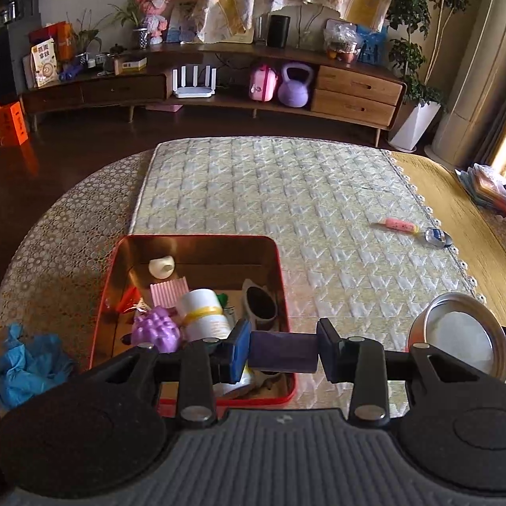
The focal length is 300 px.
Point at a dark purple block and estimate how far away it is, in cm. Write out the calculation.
Pixel: (284, 350)
Endpoints: (282, 372), (284, 332)
Apparent size = sqrt((284 - 282)^2 + (372 - 332)^2) = 40 px
Physical size ≈ 1.8 cm
Distance = focal length * physical size / apparent size = 300 * 1.8 / 40 = 13.5 cm
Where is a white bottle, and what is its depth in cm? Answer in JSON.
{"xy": [203, 314], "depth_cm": 26.7}
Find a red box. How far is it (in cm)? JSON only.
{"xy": [194, 241], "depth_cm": 31.9}
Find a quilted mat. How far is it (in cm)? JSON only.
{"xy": [286, 197], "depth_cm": 47.8}
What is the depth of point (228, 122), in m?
1.652
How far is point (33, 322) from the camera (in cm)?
26.9
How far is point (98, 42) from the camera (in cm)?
130.1
